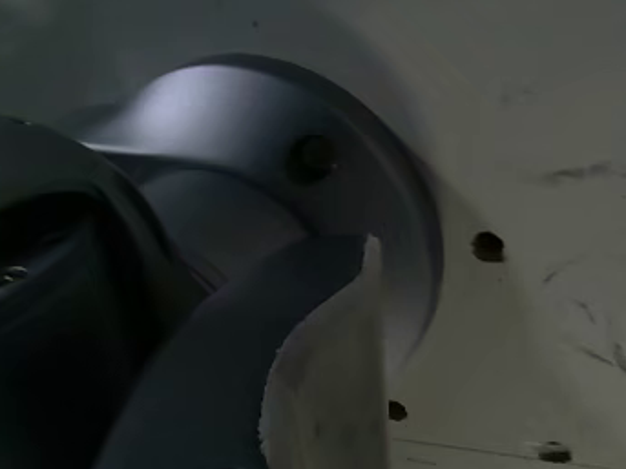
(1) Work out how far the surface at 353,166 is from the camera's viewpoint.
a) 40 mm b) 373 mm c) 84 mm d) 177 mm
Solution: d
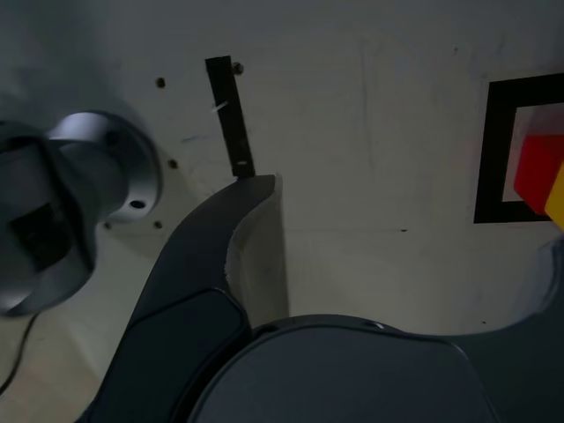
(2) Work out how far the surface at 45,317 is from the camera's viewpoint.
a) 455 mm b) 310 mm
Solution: a
